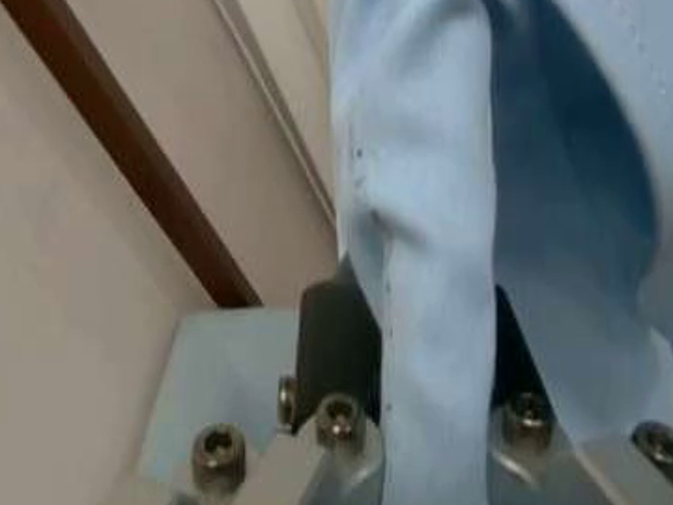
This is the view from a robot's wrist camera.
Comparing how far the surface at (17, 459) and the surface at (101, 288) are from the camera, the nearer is the surface at (17, 459).
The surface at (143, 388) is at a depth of 0.693 m.
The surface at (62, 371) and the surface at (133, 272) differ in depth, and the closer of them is the surface at (62, 371).
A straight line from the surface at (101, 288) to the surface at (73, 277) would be 0.037 m long.
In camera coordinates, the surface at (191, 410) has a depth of 0.689 m.
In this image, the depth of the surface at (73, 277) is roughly 0.635 m.
